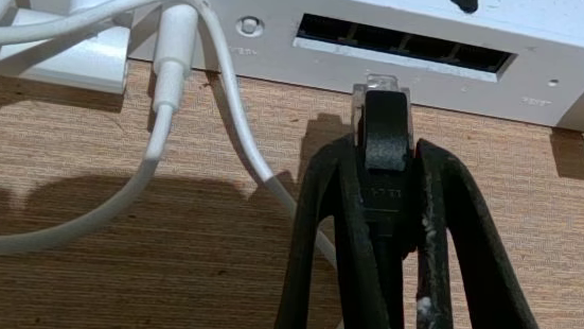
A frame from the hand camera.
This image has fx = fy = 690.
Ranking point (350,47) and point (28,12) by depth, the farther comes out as point (350,47).
